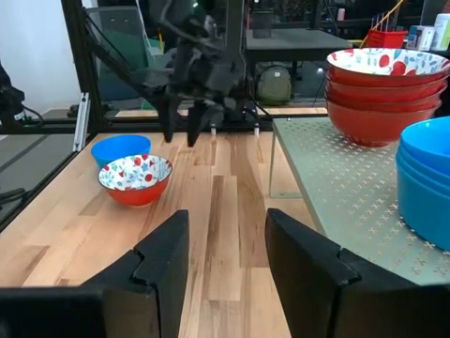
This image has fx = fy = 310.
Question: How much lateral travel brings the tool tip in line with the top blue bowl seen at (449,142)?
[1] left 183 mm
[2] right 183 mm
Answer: [2] right 183 mm

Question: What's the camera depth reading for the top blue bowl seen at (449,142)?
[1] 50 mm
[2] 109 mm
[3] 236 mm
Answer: [3] 236 mm

